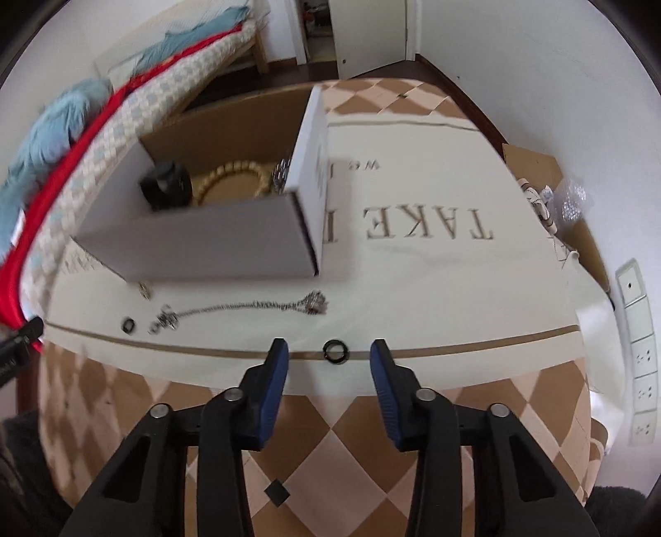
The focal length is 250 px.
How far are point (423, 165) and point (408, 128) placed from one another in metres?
0.063

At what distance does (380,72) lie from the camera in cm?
125.0

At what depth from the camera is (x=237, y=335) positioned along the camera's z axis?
147 mm

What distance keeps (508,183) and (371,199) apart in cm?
14.0

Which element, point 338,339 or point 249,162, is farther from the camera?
point 249,162

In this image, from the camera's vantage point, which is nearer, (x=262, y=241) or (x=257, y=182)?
(x=262, y=241)

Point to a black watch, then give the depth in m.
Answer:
(165, 188), 0.156 m

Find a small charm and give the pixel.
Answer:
(143, 289)

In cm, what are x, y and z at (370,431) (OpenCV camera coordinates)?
(2.2, 8.0, 11.7)

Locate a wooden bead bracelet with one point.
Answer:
(231, 176)

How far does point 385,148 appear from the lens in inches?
8.16

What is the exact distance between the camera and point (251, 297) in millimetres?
157

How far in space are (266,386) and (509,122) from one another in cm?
118.4

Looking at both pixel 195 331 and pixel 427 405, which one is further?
pixel 195 331

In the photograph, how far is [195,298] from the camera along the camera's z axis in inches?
6.32

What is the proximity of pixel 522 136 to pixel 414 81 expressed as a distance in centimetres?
74.0

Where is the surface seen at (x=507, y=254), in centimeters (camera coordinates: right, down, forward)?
(12.9, -1.9, 15.1)

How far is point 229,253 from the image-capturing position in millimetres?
131

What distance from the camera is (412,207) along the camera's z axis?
0.174 meters

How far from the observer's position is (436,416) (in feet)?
0.210
